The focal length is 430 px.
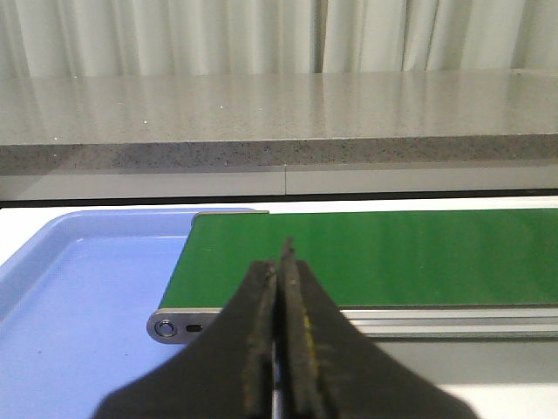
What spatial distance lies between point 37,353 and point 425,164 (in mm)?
506

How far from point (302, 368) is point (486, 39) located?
1250 mm

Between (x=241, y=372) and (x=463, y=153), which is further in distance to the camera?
(x=463, y=153)

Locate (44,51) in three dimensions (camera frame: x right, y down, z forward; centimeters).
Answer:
(-58.4, -34.2, 106.9)

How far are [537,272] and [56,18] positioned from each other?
1.12 meters

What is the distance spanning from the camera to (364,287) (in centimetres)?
32.4

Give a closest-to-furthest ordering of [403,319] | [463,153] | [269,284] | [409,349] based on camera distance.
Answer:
[269,284] → [403,319] → [409,349] → [463,153]

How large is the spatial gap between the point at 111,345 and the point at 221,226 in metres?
0.14

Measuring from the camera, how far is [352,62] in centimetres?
114.0

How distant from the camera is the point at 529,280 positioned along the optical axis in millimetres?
326

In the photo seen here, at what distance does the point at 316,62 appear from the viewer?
1143 millimetres

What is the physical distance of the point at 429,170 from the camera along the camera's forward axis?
0.62 meters

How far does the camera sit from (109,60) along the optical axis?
1.09 m

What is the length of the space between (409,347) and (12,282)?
0.37 m

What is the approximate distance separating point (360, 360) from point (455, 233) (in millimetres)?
356

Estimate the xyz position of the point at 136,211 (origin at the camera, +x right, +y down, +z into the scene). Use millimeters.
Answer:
(-177, 27, 530)

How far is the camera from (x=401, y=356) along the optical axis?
0.35 m

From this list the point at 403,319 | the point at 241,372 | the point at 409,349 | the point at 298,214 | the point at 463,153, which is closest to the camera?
the point at 241,372

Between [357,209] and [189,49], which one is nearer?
[357,209]

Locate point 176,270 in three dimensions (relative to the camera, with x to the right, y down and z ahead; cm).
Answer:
(-8.4, 6.5, 35.1)

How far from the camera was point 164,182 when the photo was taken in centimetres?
62.0

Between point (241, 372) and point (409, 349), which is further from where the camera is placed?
point (409, 349)

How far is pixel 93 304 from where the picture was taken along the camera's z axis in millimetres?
412
